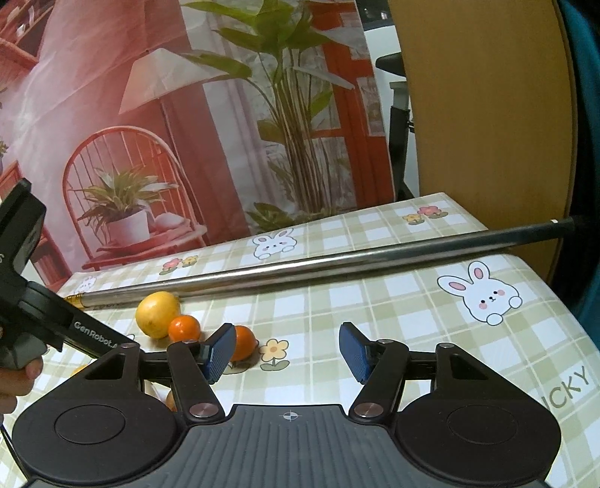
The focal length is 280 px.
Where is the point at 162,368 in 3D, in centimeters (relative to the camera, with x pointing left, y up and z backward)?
(4.3, -3.6, -8.5)

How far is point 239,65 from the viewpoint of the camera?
499 mm

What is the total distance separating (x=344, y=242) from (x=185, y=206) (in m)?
0.455

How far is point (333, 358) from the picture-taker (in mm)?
242

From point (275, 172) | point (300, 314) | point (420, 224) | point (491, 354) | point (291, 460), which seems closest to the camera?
point (291, 460)

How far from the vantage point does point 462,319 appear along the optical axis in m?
0.230

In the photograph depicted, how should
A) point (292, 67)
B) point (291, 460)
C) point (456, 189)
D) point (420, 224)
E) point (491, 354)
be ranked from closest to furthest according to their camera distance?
point (291, 460) < point (491, 354) < point (420, 224) < point (456, 189) < point (292, 67)

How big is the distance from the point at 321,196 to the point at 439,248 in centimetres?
40.9

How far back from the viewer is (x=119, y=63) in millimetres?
451

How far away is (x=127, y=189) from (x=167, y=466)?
0.751 metres

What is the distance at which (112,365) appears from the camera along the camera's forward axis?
7.3 cm

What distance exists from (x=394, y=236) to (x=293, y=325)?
0.659 feet

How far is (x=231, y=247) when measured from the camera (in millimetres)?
487

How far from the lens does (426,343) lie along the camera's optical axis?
0.224 m

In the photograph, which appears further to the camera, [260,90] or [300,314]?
[260,90]

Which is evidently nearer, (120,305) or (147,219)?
(120,305)

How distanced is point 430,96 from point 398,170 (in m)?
0.518

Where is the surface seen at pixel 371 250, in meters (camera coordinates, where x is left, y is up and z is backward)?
(-0.098, 0.013, -0.319)

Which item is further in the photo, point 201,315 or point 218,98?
point 218,98

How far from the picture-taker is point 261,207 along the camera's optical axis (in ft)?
2.257

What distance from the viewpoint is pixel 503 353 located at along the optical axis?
18.2 cm

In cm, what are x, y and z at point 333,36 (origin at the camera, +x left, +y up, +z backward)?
(-10.1, 49.9, -46.6)

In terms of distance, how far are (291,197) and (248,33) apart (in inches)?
16.29
